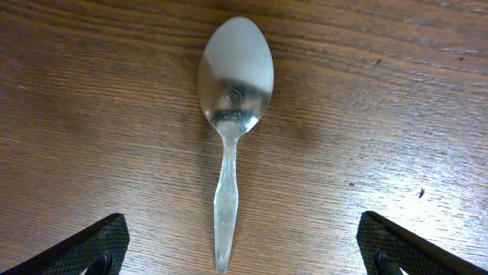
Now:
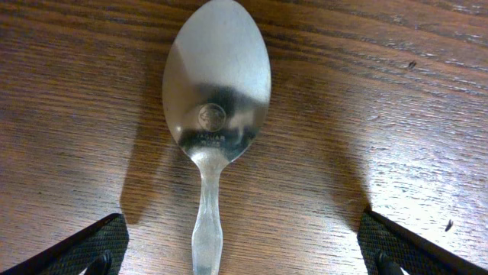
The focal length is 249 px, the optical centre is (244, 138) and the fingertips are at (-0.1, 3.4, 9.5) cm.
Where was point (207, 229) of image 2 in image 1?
[227, 190]
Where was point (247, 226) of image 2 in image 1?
[257, 193]
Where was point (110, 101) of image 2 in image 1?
[156, 92]
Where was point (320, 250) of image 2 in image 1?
[317, 216]
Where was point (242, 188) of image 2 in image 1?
[253, 160]
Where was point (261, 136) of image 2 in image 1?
[268, 118]
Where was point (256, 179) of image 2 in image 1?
[264, 153]
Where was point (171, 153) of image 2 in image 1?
[198, 132]
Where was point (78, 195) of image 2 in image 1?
[125, 168]
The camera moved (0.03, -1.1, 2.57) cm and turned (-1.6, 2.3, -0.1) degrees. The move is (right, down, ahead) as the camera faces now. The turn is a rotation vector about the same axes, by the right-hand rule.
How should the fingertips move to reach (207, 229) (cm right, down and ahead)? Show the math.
In image 1: (227, 190)
Lens distortion: small
With the camera's turn undone = (227, 190) rotated by (1.6, -2.3, 0.1) degrees = (217, 183)
Shift in y = 183 − 229 = -46 px
Pixels from centre = 183 − 138 = 45 px
Depth = (focal length × move down − pixels from centre × move ahead) / shift = (249 × (-1.1) − 45 × 2.57) / (-46) = (-273.9 − 115.65) / (-46) = -389.55 / (-46) = 8.5 cm
Right of the camera = (x − centre x) × depth / focal length = (207 − 244) × 8.5 / 249 = -1.3 cm
Down from the camera = (y − centre y) × depth / focal length = (229 − 138) × 8.5 / 249 = 3.1 cm
Offset = (right, down, depth) − fingertips = (-1.3, 3.1, 8.5) − (-0.1, 3.4, 9.5) = (-1.2, -0.3, -1.0) cm
Would the fingertips close on that exact spot? yes
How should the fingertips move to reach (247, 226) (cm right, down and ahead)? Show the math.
In image 1: (257, 193)
Lens distortion: small
With the camera's turn undone = (257, 193) rotated by (1.6, -2.3, 0.1) degrees = (247, 186)
Shift in y = 186 − 226 = -40 px
Pixels from centre = 186 − 138 = 48 px
Depth = (focal length × move down − pixels from centre × move ahead) / shift = (249 × (-1.1) − 48 × 2.57) / (-40) = (-273.9 − 123.36) / (-40) = -397.26 / (-40) = 9.9 cm
Right of the camera = (x − centre x) × depth / focal length = (247 − 244) × 9.9 / 249 = 0.1 cm
Down from the camera = (y − centre y) × depth / focal length = (226 − 138) × 9.9 / 249 = 3.5 cm
Offset = (right, down, depth) − fingertips = (0.1, 3.5, 9.9) − (-0.1, 3.4, 9.5) = (0.2, 0.1, 0.4) cm
Would the fingertips close on that exact spot? yes
